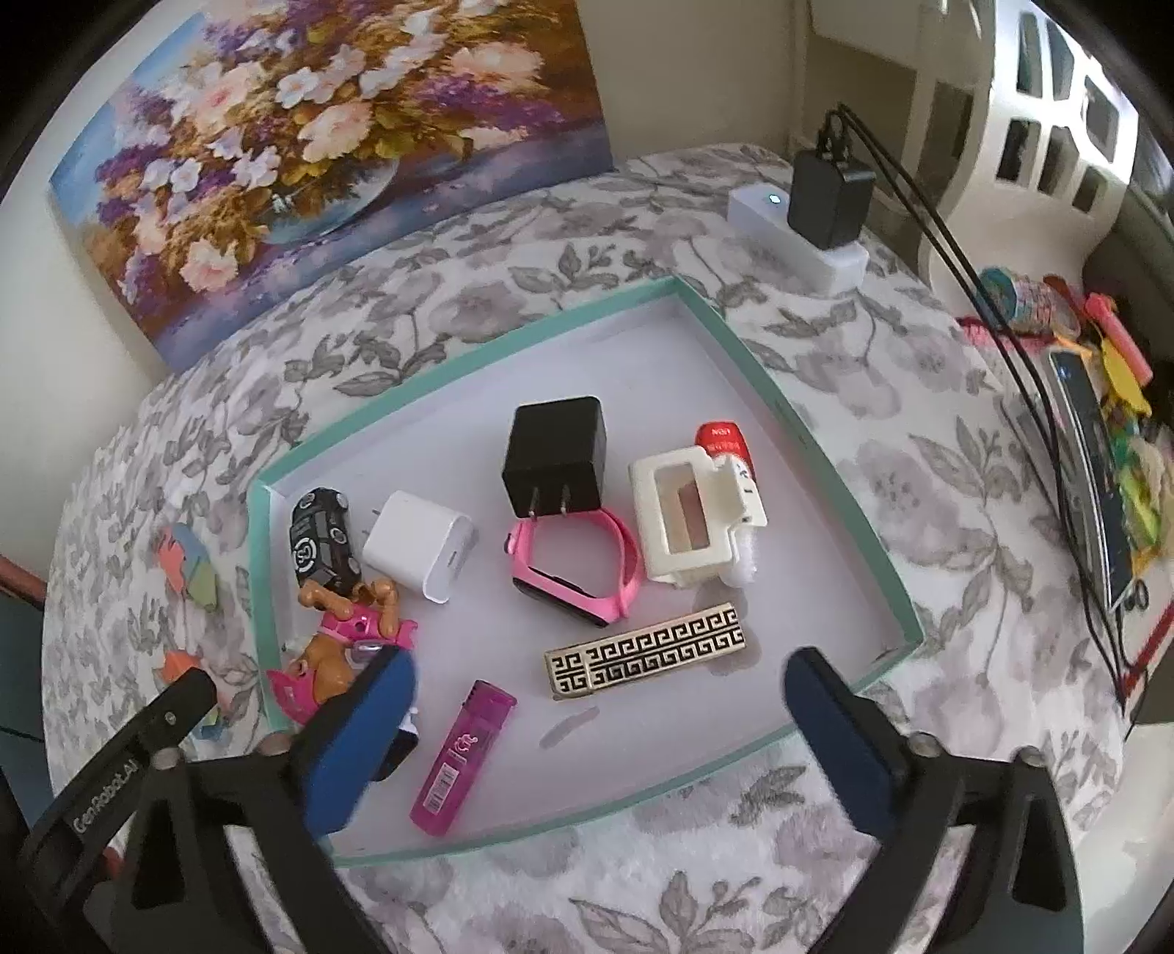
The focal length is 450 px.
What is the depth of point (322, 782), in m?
0.060
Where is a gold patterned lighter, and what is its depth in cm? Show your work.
Location: (585, 667)
Opposite edges: (549, 678), (740, 626)
Apparent size = √((740 − 549)² + (678 − 626)²) = 198 px
Actual size ≈ 7.9 cm
Distance from the camera = focal length × actual size ÷ apparent size = 450 × 7.9 ÷ 198 = 18.0 cm
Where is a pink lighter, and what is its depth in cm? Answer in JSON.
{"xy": [486, 707], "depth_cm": 17.6}
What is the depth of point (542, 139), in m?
0.314
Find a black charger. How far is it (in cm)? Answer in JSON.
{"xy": [829, 183], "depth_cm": 19.0}
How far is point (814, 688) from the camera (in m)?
0.087
